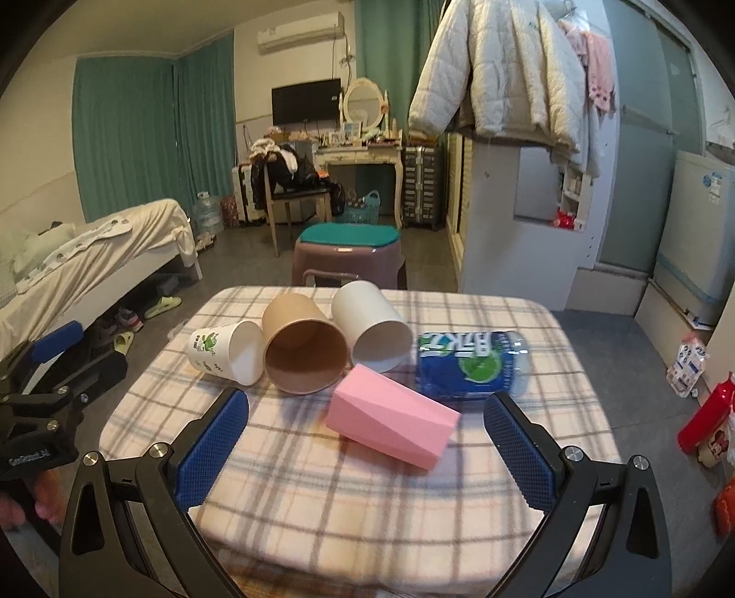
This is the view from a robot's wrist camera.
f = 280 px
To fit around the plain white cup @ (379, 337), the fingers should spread 61 mm.
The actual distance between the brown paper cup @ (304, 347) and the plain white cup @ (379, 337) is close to 102 mm.
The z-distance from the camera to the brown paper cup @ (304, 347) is 342 mm.
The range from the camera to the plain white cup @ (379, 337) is 296 mm.
